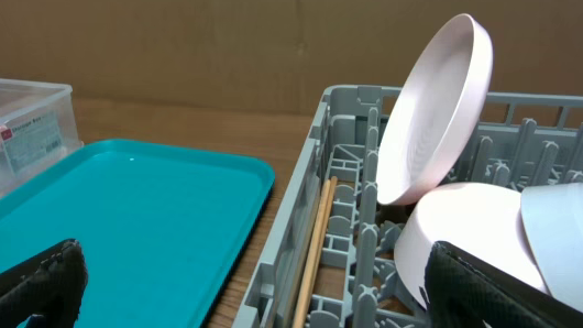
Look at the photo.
**Question:** how much to nudge the hand left or right for the wooden stick at <329, 185>
Measure in inches.
**Answer:** right by 3.2 inches

**Question:** gripper pushed 7 inches where it points... still short of the wooden stick at <329, 185>?
**Answer:** yes

